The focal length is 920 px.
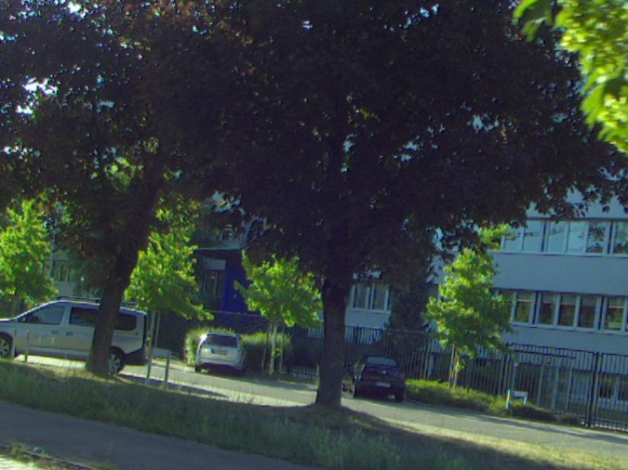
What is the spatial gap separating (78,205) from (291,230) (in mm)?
6260

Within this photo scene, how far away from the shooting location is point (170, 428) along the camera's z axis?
11676mm

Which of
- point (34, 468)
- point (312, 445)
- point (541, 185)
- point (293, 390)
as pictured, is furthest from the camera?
point (293, 390)

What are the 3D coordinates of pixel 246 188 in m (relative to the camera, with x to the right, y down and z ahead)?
(-1.13, -0.72, 15.33)

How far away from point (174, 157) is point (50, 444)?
34.7ft

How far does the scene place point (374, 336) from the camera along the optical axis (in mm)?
53295

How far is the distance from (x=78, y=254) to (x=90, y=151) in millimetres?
2140

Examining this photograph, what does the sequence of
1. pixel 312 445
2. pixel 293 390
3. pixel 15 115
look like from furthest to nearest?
pixel 293 390 → pixel 15 115 → pixel 312 445

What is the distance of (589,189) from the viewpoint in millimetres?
15074

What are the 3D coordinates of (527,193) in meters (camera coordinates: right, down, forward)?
(3.59, -0.63, 15.73)

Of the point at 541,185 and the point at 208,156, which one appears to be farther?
the point at 208,156

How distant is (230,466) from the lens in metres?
9.25

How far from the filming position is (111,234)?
19.0 meters

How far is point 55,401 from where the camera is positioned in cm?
1232

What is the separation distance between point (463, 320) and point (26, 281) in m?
24.9

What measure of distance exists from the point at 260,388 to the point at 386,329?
20713 mm

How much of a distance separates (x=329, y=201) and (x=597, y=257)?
1305 inches

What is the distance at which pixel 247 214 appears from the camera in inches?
644

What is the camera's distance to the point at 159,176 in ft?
64.3

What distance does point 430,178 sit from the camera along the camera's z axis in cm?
1415

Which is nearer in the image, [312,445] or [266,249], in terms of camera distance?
[312,445]

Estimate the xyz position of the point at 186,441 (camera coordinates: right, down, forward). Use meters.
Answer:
(-1.56, 2.42, 10.97)

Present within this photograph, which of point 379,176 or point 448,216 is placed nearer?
point 379,176
